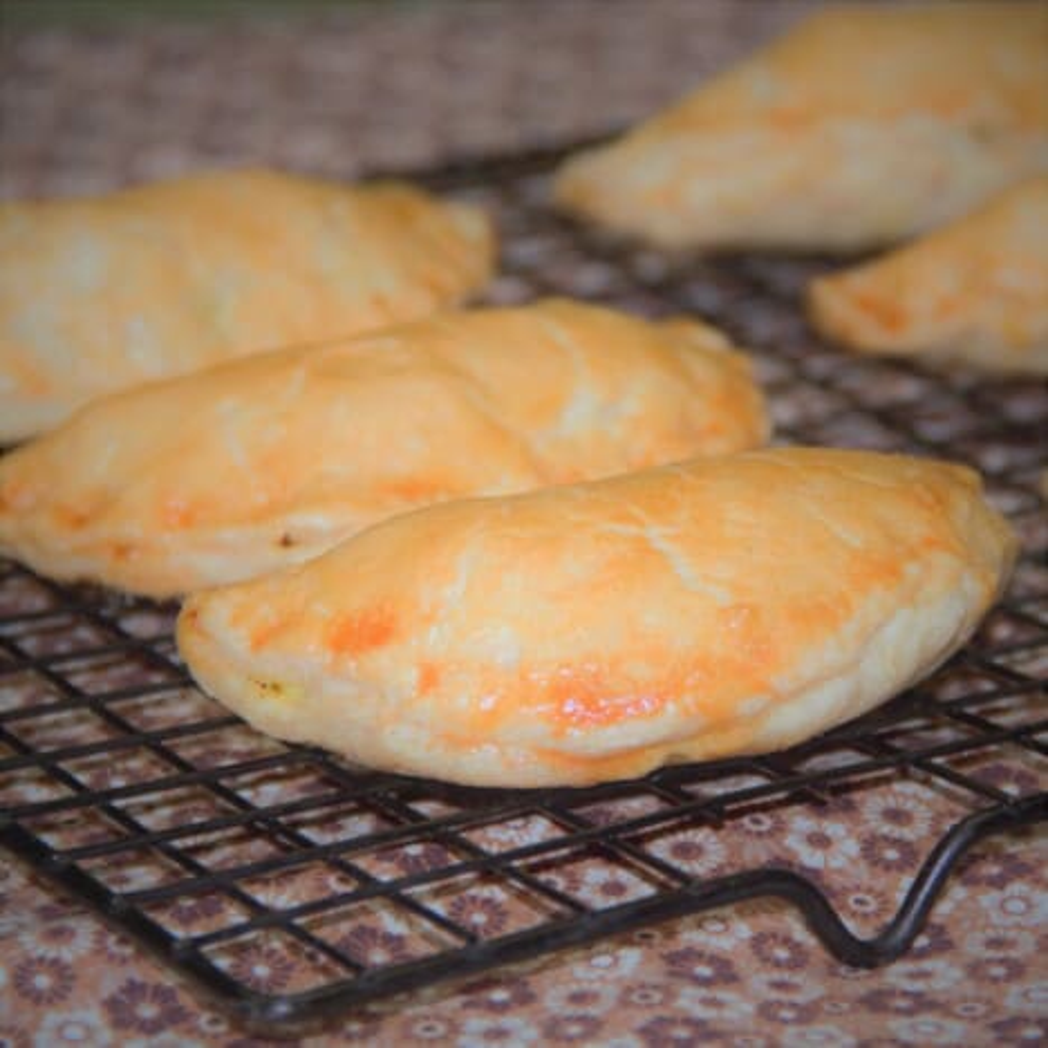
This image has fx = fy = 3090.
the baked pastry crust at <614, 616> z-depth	48.3 cm
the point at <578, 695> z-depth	47.6 cm
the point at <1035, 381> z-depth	63.4 cm
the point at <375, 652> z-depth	48.7 cm
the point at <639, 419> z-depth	57.9 cm
